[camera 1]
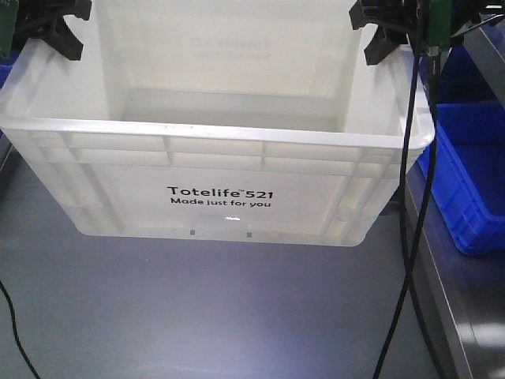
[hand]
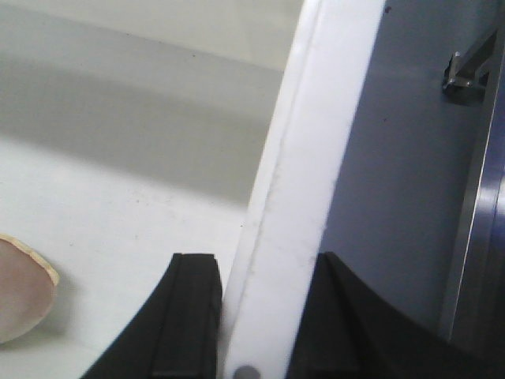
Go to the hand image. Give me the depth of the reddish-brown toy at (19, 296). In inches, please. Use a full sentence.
The reddish-brown toy at (19, 296) sits 10.6 in from the camera.

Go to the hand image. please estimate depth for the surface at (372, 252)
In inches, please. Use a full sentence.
From the lens, the surface at (372, 252) is about 43.0 in away.

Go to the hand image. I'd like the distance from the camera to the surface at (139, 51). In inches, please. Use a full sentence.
Seen from the camera, the surface at (139, 51) lies at a depth of 13.1 in.

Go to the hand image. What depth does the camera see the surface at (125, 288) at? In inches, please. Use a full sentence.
From where the picture was taken, the surface at (125, 288) is about 12.2 in away.

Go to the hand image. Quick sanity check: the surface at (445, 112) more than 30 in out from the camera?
Yes.

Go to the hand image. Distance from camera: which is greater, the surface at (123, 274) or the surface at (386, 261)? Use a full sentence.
Comparing the surface at (386, 261) and the surface at (123, 274), the more distant object is the surface at (386, 261).

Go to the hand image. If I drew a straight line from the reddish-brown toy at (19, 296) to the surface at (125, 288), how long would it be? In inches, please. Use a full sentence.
In the real scene, the reddish-brown toy at (19, 296) and the surface at (125, 288) are separated by 2.8 in, point to point.

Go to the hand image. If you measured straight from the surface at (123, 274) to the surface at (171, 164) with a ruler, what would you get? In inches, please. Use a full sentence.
Measured in 3D, the distance from the surface at (123, 274) to the surface at (171, 164) is 3.8 in.

